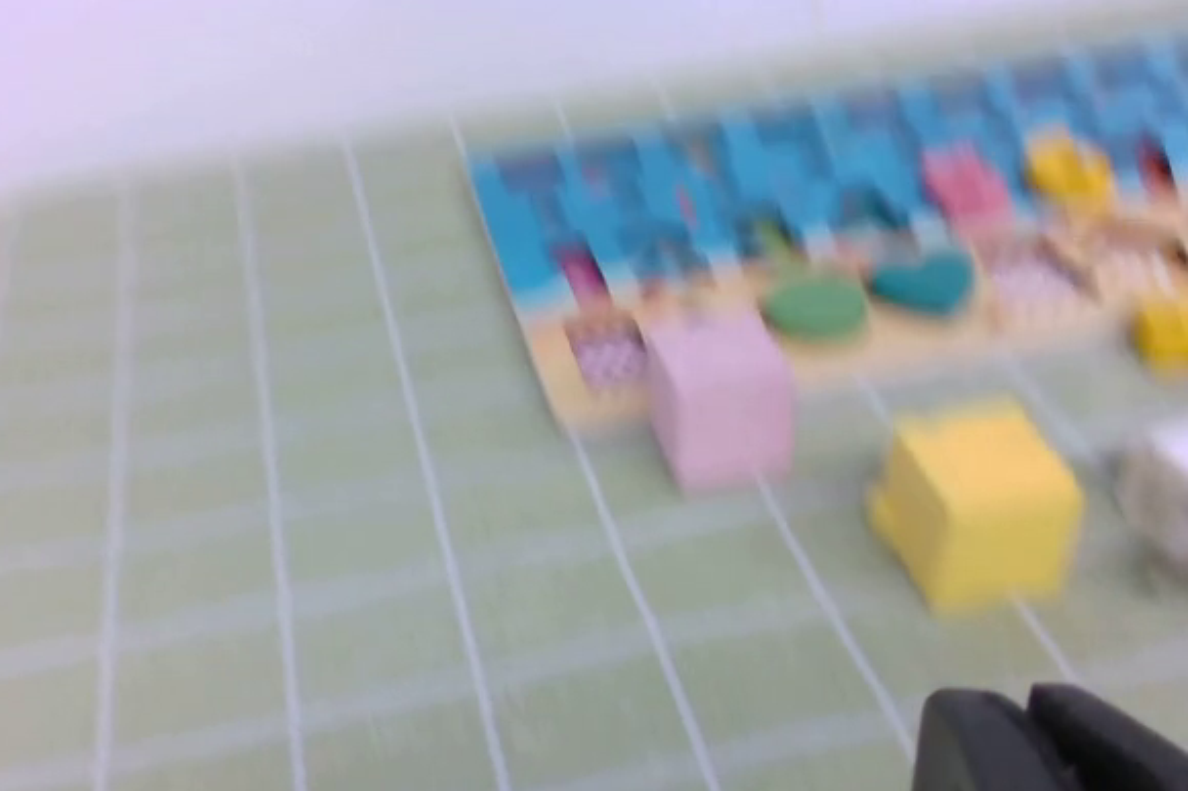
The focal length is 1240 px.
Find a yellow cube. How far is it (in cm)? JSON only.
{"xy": [976, 503], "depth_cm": 30.6}
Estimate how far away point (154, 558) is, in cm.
35.8
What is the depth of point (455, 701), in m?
0.312
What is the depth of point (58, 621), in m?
0.340
